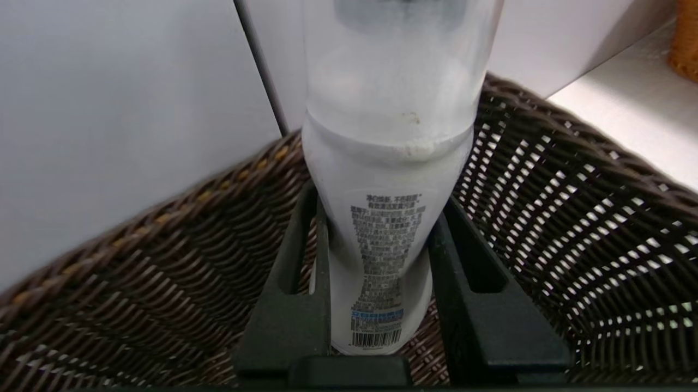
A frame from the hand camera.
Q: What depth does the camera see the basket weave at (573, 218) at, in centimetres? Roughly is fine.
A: 18
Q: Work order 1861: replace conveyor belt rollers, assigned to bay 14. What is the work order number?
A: It's 1861.
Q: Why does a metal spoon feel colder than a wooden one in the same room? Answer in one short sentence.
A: Metal conducts heat away from your hand faster than wood does.
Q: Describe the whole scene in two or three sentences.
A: A dark gripper holds a pale bottle with small printed text over a brown woven basket. Plain light-coloured surfaces are behind the basket, and part of an orange-brown object shows in the top right corner.
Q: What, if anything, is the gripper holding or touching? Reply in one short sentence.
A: The gripper is holding a white plastic bottle with printed text and a barcode on it.
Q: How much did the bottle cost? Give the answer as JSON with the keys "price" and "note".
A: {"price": null, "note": "The photo doesn't show what the bottle cost, so I can't tell."}
